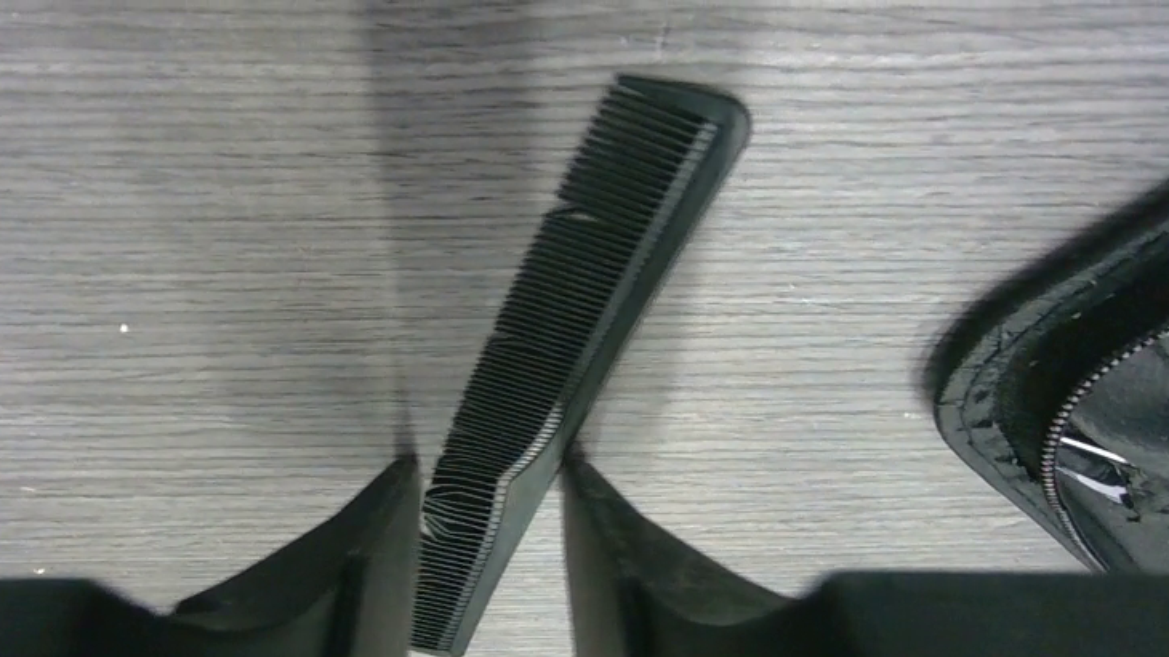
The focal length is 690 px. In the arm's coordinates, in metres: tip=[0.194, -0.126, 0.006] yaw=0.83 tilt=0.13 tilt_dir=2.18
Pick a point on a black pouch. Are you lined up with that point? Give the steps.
Black pouch: at (1054, 361)
Where the gripper would land: (486, 471)
Gap right in the picture ≈ 0.096 m
Gap up in the picture ≈ 0.040 m
Picture right, in the arm's axes = (cos(yaw), sin(yaw)) = (cos(0.83), sin(0.83)) = (0.675, 0.738)
Picture up, in the arm's axes = (-sin(yaw), cos(yaw)) = (-0.738, 0.675)
Move = gap right · picture right + gap up · picture up = 0.096 · (0.675, 0.738) + 0.040 · (-0.738, 0.675) = (0.035, 0.098) m
New position = tip + move = (0.194, -0.126) + (0.035, 0.098) = (0.229, -0.028) m
Length of the move = √(0.035² + 0.098²) = 0.104 m
Lined up (within 0.02 m)? 0.104 ≥ 0.02, so no
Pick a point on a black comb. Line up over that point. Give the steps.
Black comb: at (663, 143)
Where the gripper would land: (486, 471)
Gap right in the picture ≈ 0.025 m
Gap up in the picture ≈ 0.075 m
Picture right, in the arm's axes = (cos(yaw), sin(yaw)) = (cos(0.83), sin(0.83)) = (0.675, 0.738)
Picture up, in the arm's axes = (-sin(yaw), cos(yaw)) = (-0.738, 0.675)
Move = gap right · picture right + gap up · picture up = 0.025 · (0.675, 0.738) + 0.075 · (-0.738, 0.675) = (-0.038, 0.069) m
New position = tip + move = (0.194, -0.126) + (-0.038, 0.069) = (0.156, -0.057) m
Length of the move = √((-0.038)² + 0.069²) = 0.079 m
Lined up before the move (within 0.02 m)? 0.079 ≥ 0.02, so no
